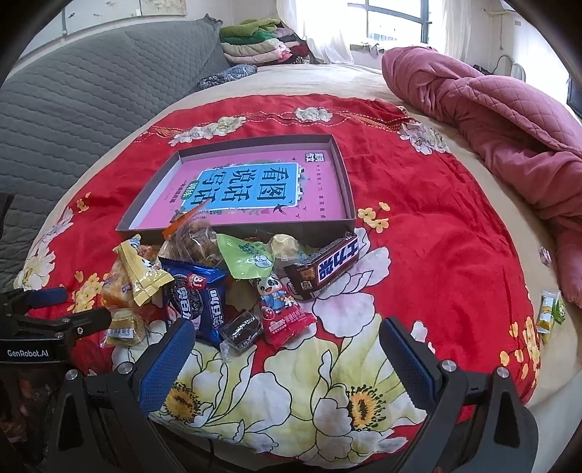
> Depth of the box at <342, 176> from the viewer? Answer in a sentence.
From the lens, the box at <342, 176> is about 27.9 cm away.
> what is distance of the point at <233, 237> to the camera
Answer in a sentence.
From the lens, the point at <233, 237> is about 22.0 cm away.
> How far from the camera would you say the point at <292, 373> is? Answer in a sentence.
The camera sees the point at <292, 373> at a depth of 15.1 cm.
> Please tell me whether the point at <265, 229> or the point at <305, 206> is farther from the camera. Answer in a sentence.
Between the point at <265, 229> and the point at <305, 206>, the object deeper in the scene is the point at <305, 206>.
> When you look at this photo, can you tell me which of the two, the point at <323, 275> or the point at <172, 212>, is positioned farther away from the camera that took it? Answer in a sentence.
Comparing the point at <323, 275> with the point at <172, 212>, the object at greater depth is the point at <172, 212>.
